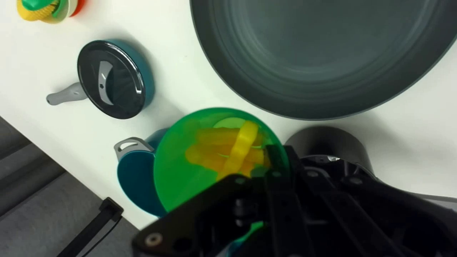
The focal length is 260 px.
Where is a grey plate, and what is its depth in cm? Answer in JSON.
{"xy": [316, 58], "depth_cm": 29.4}
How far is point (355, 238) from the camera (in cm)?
7.8
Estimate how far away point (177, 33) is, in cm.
33.1
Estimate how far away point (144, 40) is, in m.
0.35
